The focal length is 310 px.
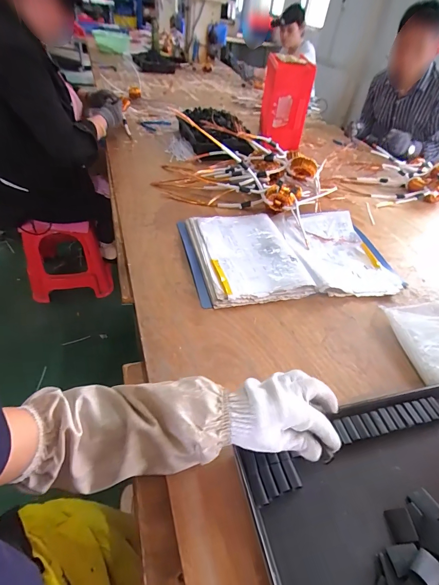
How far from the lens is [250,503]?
0.361 m

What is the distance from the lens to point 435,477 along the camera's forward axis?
1.352 ft

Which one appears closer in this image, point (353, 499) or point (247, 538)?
point (247, 538)

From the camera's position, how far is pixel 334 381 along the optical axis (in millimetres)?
513

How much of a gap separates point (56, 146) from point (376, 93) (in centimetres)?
146.0

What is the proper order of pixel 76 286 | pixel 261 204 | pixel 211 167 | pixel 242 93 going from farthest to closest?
pixel 242 93 → pixel 76 286 → pixel 211 167 → pixel 261 204

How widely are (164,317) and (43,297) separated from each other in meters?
1.186

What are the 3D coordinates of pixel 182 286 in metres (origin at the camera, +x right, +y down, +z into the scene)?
(-0.074, -0.012, 0.630)

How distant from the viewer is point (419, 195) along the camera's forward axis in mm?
1048

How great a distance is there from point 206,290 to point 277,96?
0.916 metres

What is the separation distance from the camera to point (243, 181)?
3.051 ft

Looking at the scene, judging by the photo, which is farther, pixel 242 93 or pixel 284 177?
pixel 242 93

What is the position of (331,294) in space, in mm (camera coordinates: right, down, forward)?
(234, 5, 654)

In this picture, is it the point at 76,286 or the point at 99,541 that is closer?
the point at 99,541

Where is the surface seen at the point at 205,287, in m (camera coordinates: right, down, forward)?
(-0.027, -0.011, 0.620)

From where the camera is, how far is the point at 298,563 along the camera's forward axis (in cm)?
33.3

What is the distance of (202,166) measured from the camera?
101.5cm

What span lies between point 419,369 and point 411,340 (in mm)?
53

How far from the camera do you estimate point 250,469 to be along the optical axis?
1.250ft

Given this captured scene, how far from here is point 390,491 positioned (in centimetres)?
39.3

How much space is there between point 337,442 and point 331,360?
193 mm

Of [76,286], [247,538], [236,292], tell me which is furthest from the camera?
[76,286]

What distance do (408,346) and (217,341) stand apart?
13.59 inches
